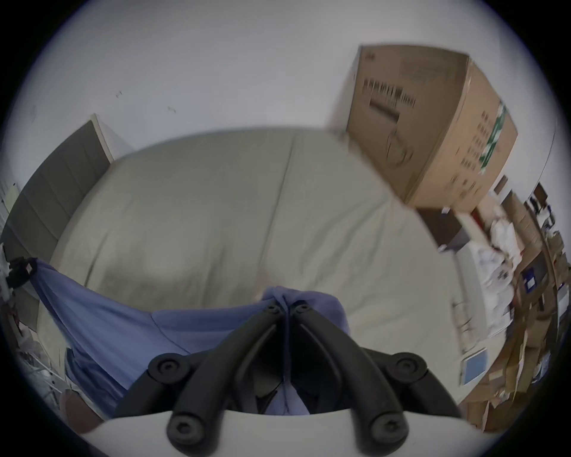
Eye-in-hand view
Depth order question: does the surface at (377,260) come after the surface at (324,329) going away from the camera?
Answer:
Yes.
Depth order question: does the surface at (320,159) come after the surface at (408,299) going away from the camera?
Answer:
Yes.
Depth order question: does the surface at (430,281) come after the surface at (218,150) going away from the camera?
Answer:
No.
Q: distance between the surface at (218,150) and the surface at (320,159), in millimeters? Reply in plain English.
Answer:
It comes to 393 millimetres.
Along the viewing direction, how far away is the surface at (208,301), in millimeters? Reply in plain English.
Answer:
Estimated at 256 millimetres.
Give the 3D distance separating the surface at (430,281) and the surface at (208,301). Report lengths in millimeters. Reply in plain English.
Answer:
Somewhere around 460 millimetres.
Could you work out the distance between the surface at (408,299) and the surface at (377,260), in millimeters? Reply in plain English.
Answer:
roughly 107 millimetres
